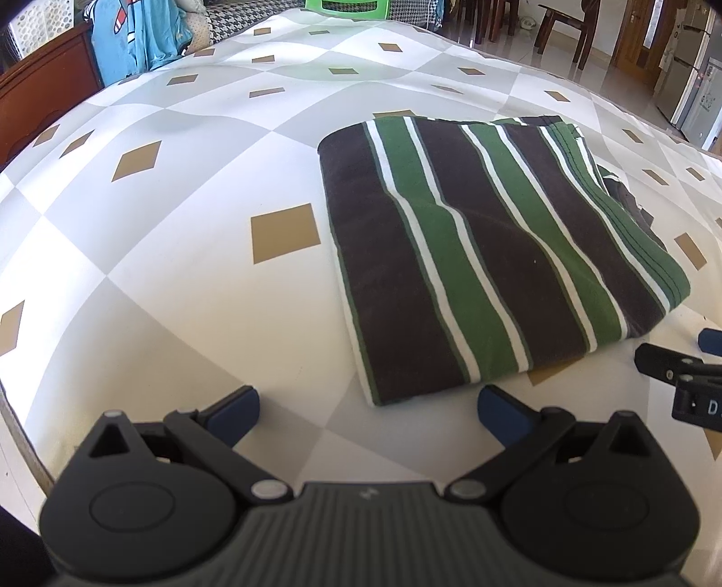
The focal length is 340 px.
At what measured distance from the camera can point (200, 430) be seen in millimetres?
80

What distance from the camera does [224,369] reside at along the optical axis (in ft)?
0.522

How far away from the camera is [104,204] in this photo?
0.201 m

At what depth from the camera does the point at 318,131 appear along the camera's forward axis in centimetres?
27.4

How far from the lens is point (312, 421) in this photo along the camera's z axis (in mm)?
148

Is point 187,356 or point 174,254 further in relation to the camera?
point 174,254

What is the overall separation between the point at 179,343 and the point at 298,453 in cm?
8.8

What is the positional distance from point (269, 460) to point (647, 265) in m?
0.261

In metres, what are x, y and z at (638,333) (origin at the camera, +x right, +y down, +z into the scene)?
(0.170, 0.014, 0.161)

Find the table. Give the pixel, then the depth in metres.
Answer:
(181, 316), 0.171 metres

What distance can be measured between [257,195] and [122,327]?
0.430 ft

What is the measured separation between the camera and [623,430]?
0.231 ft

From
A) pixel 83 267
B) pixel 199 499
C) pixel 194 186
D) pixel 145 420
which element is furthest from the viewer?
pixel 194 186

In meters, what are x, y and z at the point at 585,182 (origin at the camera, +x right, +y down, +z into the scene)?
(0.177, -0.105, 0.218)

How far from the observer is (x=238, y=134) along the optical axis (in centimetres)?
25.9

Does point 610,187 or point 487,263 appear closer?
point 487,263

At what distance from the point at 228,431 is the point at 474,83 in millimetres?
608

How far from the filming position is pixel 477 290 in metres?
0.168
